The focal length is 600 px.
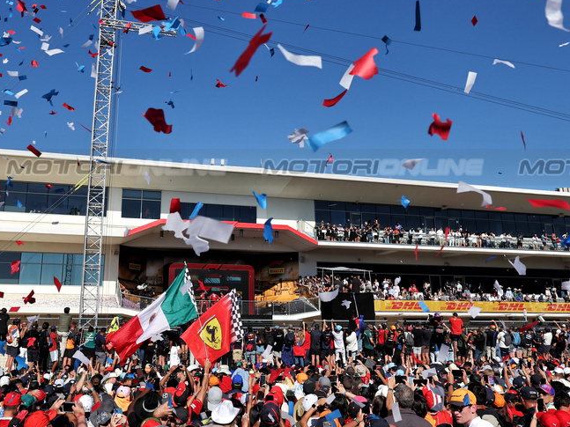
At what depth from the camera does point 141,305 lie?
33.6m

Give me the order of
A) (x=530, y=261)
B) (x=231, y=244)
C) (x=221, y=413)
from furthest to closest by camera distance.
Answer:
(x=530, y=261) → (x=231, y=244) → (x=221, y=413)

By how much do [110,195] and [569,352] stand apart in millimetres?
25292

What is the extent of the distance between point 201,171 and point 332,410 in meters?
28.6

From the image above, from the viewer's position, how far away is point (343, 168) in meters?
39.4

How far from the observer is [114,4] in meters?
33.6

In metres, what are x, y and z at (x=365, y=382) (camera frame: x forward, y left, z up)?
(12.73, -1.62, -3.46)

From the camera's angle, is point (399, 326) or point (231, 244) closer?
point (399, 326)

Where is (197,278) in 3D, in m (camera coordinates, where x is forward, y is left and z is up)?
(35.85, 5.29, -3.87)

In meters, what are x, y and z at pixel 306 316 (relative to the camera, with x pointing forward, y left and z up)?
(31.44, -1.02, -5.27)

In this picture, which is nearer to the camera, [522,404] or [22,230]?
[522,404]

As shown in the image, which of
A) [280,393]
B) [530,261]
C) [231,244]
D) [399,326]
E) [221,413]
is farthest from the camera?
[530,261]

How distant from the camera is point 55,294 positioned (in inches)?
1327

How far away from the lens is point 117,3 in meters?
33.8

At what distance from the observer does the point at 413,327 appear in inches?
1048

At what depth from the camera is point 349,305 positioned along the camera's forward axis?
2727 cm

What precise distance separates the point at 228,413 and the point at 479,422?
3053 mm

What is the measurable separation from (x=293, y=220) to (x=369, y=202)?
243 inches

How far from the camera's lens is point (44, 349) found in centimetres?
1877

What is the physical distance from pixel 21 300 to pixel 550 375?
28090 mm

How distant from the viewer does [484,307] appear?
36.5 meters

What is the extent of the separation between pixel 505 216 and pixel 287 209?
58.6 ft

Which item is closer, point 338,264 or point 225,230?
point 225,230
